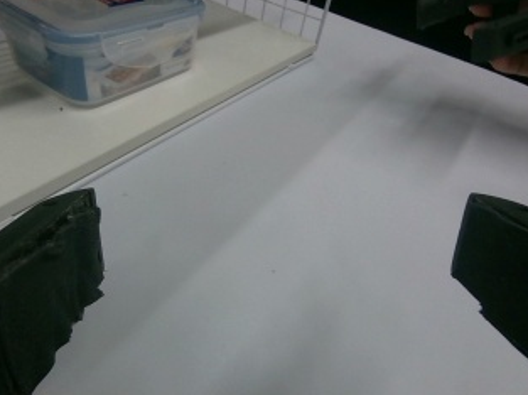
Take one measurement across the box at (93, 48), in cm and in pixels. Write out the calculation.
Physical span ~ 12.3 cm
Edge pixels: (10, 48), (193, 48)
Apparent span = 193 - 10 = 183 px
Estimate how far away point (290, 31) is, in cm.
44.0
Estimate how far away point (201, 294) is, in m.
0.17
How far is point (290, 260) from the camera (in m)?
0.19
